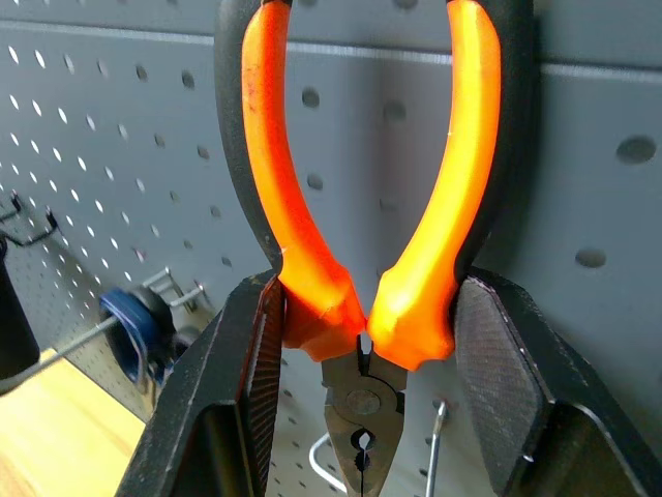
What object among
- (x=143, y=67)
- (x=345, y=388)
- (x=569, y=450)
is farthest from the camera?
(x=143, y=67)

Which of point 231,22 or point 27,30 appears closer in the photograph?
point 231,22

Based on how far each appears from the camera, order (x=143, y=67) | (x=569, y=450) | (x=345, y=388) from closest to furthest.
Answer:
1. (x=569, y=450)
2. (x=345, y=388)
3. (x=143, y=67)

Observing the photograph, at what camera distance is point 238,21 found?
67 mm

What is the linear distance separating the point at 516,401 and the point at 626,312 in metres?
0.055

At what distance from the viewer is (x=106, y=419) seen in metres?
0.427

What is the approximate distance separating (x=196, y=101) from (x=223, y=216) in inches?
1.75

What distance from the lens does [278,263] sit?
3.34 inches

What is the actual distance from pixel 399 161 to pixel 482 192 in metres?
0.036

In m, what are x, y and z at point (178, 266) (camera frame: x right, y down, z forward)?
(-0.073, 0.010, 0.201)

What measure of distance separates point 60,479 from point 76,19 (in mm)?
413

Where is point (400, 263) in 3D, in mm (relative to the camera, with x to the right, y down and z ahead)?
(16, 4, 86)

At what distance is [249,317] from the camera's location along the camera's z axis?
7.2 cm

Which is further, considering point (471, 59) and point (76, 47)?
point (76, 47)

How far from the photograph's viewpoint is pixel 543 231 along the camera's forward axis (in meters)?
0.096

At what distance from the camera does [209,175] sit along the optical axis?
6.04 inches

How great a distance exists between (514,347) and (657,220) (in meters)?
0.048

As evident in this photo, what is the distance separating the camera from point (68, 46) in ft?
0.528

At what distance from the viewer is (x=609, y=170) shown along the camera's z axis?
83 millimetres

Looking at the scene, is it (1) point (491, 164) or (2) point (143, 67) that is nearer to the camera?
(1) point (491, 164)

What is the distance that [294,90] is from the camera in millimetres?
117

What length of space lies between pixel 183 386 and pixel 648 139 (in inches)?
3.77

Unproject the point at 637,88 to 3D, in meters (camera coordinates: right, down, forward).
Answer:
(0.058, -0.029, 0.074)
